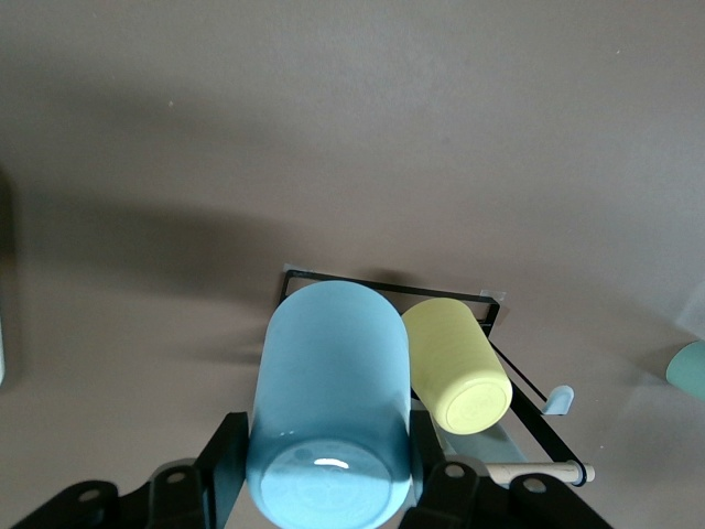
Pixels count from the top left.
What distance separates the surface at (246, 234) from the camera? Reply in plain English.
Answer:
Depth: 370 millimetres.
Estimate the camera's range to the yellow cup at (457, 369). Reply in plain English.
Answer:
The camera is 290 millimetres from the yellow cup at (457, 369).
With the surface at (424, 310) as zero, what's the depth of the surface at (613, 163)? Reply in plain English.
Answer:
by 92 millimetres
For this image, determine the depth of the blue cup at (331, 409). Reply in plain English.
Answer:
136 millimetres.
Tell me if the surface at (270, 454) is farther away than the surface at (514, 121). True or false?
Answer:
False
